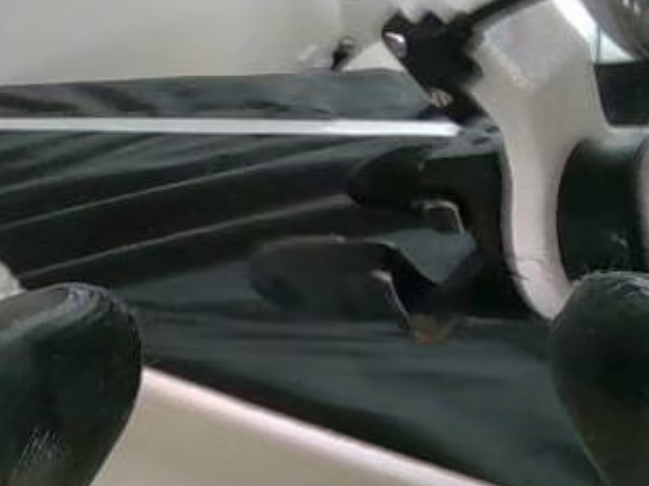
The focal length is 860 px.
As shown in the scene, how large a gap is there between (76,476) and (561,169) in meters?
0.19

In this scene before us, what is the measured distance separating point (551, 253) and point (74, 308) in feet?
0.60

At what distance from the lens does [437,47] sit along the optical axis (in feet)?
0.76

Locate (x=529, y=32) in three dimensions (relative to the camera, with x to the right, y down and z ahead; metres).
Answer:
(0.054, -0.056, 0.235)

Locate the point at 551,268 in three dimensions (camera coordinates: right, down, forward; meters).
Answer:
(0.064, 0.007, 0.248)

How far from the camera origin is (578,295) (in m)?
0.10

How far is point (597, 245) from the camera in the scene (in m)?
0.24

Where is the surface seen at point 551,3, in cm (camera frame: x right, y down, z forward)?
(6.1, -6.6, 24.0)

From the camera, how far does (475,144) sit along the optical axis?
263 millimetres

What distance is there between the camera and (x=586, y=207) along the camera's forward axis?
24.0cm

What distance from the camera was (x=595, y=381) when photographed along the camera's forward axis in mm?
90

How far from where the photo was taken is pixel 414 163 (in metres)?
0.28

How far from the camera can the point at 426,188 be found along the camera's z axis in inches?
10.86

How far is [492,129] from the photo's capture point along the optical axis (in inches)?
9.91
